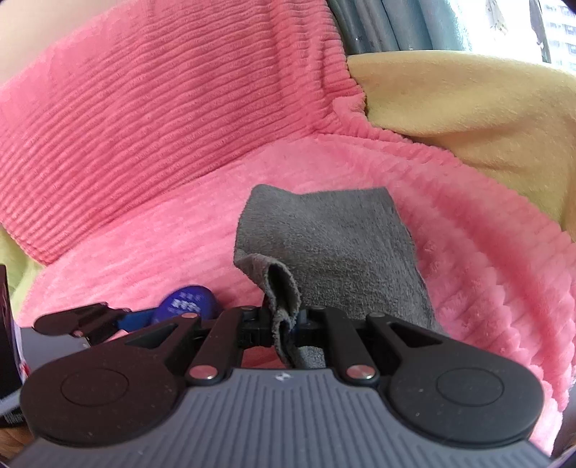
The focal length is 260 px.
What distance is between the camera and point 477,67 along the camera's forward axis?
195 mm

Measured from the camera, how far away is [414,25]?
0.317 m

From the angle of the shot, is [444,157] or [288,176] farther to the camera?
[288,176]

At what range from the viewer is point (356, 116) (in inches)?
16.11

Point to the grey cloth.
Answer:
[331,245]

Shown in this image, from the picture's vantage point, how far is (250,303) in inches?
8.67

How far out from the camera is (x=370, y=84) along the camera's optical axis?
397 millimetres

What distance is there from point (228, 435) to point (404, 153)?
0.373 meters

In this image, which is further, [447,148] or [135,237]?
[135,237]

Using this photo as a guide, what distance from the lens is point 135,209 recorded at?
45.5 centimetres

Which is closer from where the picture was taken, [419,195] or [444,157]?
[419,195]

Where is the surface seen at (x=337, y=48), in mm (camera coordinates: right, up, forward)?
(106, 338, 408)

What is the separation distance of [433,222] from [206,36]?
46.0cm

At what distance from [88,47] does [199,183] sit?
0.364 metres

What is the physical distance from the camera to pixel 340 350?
0.214 feet

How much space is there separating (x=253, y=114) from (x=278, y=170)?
141mm

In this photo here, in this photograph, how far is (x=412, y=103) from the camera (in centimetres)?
32.8

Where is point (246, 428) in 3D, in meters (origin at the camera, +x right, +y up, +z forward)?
(-0.006, -0.036, 0.039)
